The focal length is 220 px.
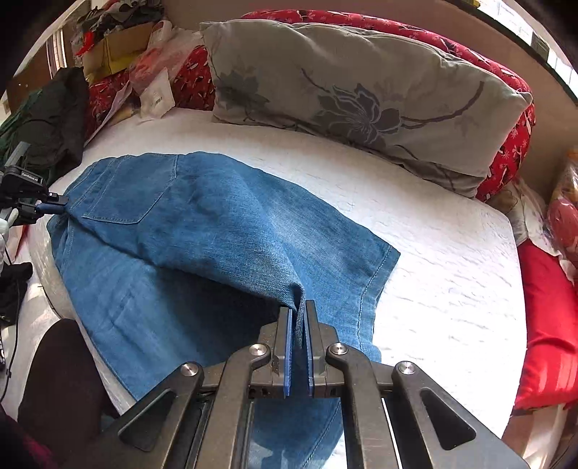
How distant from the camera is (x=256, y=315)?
177 millimetres

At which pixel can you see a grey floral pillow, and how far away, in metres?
(343, 94), 0.299 metres

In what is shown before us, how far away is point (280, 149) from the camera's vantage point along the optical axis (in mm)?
365

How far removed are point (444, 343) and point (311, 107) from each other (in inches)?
16.56

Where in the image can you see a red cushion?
(546,325)

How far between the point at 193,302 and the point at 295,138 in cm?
34.6

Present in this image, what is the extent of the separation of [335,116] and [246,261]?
12.86 inches

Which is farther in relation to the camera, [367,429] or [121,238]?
[121,238]

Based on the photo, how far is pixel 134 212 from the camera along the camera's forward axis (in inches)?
8.64

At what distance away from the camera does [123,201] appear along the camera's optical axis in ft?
0.741

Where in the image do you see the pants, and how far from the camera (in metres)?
[202, 224], 0.189 metres

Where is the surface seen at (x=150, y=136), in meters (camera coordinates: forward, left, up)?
(0.406, 0.350, 0.269)

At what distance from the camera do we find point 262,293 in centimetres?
14.4

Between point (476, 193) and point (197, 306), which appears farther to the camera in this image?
point (476, 193)

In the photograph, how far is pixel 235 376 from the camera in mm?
66

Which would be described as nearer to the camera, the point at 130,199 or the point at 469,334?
the point at 469,334

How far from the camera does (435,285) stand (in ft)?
0.754

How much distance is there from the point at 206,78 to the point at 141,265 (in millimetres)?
552

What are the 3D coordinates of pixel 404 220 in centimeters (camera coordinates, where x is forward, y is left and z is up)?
(28.4, -15.4, 3.8)

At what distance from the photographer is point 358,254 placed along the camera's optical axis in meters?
0.240

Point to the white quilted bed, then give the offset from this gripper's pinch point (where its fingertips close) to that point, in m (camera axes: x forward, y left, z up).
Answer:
(434,253), offset (0.126, -0.184, 0.030)
